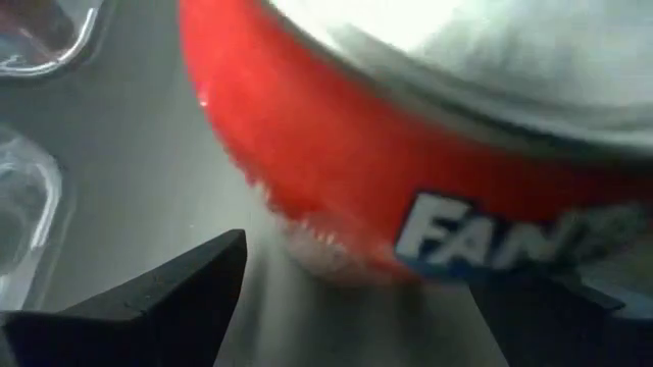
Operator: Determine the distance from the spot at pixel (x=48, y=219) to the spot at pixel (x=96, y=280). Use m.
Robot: 0.033 m.
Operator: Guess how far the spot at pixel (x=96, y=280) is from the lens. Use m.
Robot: 0.127 m.
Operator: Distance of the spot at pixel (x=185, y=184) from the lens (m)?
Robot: 0.140 m.
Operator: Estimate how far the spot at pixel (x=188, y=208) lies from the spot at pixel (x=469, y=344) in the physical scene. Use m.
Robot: 0.126 m.
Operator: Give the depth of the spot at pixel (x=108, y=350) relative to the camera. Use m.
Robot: 0.047 m.
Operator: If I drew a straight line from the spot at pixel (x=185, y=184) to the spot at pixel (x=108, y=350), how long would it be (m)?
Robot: 0.101 m.
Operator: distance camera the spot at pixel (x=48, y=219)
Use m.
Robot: 0.132 m.
